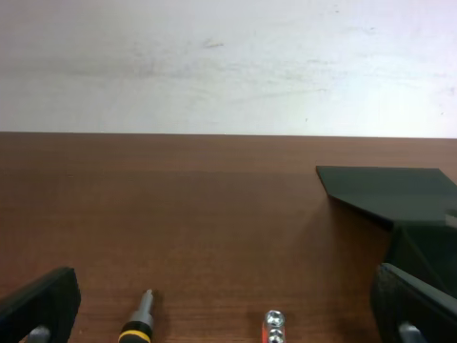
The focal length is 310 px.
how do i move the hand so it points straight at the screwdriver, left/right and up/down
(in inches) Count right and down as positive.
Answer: (-2.7, +5.6)
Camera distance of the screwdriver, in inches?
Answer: 9.7
